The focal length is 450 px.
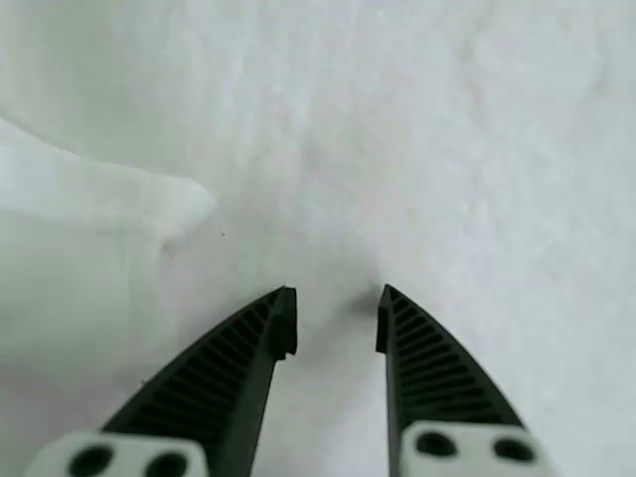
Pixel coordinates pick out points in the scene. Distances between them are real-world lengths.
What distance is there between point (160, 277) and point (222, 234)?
0.03m

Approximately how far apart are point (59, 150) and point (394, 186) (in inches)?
4.14

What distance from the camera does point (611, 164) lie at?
0.12 meters

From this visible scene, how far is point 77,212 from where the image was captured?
14.3cm

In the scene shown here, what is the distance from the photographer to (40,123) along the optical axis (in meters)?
0.14

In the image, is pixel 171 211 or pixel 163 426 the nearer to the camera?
pixel 163 426

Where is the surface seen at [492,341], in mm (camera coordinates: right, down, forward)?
(52, 30, 133)

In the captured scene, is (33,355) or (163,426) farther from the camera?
(33,355)

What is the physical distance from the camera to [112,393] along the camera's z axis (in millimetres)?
151

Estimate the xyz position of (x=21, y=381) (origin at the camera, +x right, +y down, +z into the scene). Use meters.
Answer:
(-0.101, 0.048, 0.153)

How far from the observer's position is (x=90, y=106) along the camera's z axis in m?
0.14

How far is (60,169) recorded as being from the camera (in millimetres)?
142

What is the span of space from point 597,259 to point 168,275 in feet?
0.42

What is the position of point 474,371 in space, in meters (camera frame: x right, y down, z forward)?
(0.033, 0.028, 0.094)

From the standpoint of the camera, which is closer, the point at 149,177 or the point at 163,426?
the point at 163,426

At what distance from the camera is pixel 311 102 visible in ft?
0.44

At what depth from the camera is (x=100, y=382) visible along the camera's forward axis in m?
0.15

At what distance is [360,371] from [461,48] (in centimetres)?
9.9

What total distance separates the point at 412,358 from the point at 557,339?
5.8cm

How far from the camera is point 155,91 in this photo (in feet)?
0.45

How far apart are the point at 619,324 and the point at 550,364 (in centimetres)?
2.2
